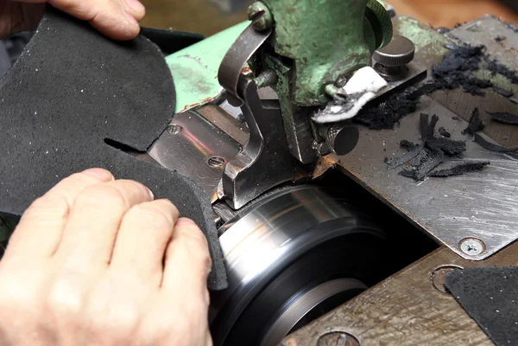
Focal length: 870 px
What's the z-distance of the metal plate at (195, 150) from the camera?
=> approx. 435mm
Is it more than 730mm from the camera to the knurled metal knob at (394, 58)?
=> no
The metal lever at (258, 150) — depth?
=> approx. 404mm
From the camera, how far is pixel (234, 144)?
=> approx. 441mm
